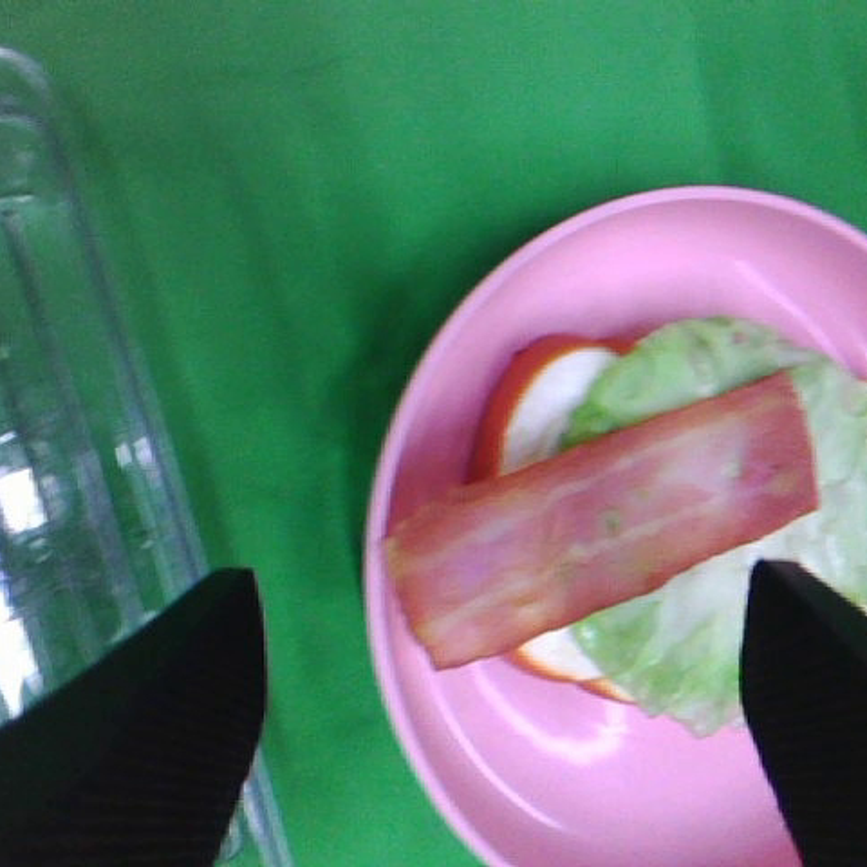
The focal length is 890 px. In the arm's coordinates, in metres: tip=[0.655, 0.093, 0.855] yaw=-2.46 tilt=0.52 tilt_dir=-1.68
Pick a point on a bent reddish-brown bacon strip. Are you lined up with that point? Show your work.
Bent reddish-brown bacon strip: at (530, 550)
Spot straight below the gripper: (313, 508)
Gap right in the picture ≈ 0.047 m
Gap up in the picture ≈ -0.007 m
Picture right, in the arm's axes = (cos(yaw), sin(yaw)) = (cos(-2.46), sin(-2.46)) = (-0.777, -0.630)
Picture up, in the arm's axes = (-sin(yaw), cos(yaw)) = (0.630, -0.777)
Move = gap right · picture right + gap up · picture up = 0.047 · (-0.777, -0.630) + (-0.007) · (0.630, -0.777) = (-0.041, -0.024) m
New position = tip + move = (0.655, 0.093) + (-0.041, -0.024) = (0.614, 0.069) m
Distance to move = √((-0.041)² + (-0.024)²) = 0.048 m
Lined up (within 0.02 m)? 0.048 ≥ 0.02, so no
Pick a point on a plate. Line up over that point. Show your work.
Plate: at (546, 772)
Spot straight below the gripper: (313, 508)
Gap right in the picture ≈ 0.064 m
Gap up in the picture ≈ -0.075 m
Picture right, in the arm's axes = (cos(yaw), sin(yaw)) = (cos(-2.46), sin(-2.46)) = (-0.777, -0.630)
Picture up, in the arm's axes = (-sin(yaw), cos(yaw)) = (0.630, -0.777)
Move = gap right · picture right + gap up · picture up = 0.064 · (-0.777, -0.630) + (-0.075) · (0.630, -0.777) = (-0.097, 0.018) m
New position = tip + move = (0.655, 0.093) + (-0.097, 0.018) = (0.558, 0.111) m
Distance to move = √((-0.097)² + 0.018²) = 0.099 m
Lined up before the move (within 0.02 m)? 0.099 ≥ 0.02, so no
